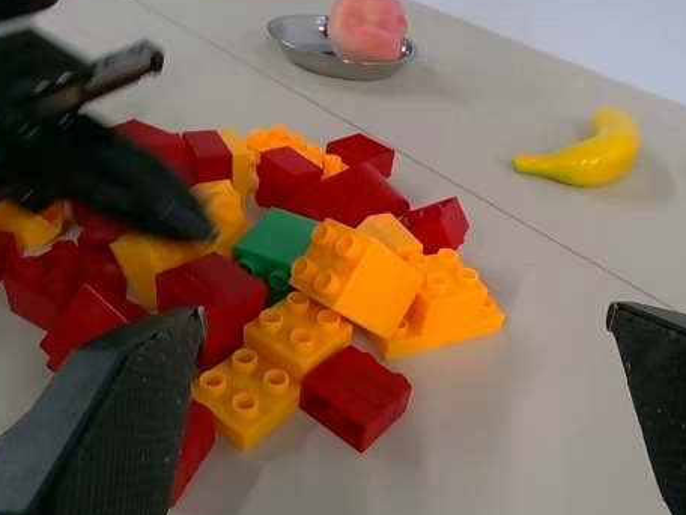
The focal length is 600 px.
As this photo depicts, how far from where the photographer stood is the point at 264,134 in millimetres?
360

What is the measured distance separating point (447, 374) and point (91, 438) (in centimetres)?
20.3

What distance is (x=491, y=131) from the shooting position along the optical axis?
0.489 meters

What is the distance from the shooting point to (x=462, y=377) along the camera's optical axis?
0.251 meters

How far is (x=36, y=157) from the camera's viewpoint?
0.749 ft

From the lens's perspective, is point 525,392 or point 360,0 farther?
point 360,0

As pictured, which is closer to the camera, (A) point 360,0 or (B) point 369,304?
(B) point 369,304

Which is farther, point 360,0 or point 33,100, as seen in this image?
point 360,0

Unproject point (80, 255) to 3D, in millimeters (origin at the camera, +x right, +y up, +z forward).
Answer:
(-105, 1, 246)

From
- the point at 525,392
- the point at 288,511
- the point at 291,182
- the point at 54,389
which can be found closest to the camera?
the point at 54,389

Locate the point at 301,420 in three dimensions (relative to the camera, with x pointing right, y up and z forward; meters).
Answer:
(-0.015, -0.061, 0.221)

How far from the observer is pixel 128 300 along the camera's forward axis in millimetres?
252

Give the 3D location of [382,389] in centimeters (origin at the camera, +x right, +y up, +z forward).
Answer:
(1.5, -4.9, 22.0)

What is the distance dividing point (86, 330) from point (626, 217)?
1.102ft

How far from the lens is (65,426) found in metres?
0.065

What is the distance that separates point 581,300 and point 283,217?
161 mm

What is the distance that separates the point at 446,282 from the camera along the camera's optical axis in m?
0.253

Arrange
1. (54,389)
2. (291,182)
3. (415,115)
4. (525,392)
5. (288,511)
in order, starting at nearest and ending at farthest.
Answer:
(54,389) → (288,511) → (525,392) → (291,182) → (415,115)

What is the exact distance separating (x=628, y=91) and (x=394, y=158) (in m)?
0.374

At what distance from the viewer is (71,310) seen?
21.5cm

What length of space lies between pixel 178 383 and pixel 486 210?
0.309 m

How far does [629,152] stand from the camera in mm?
428

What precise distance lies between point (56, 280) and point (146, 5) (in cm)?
52.7
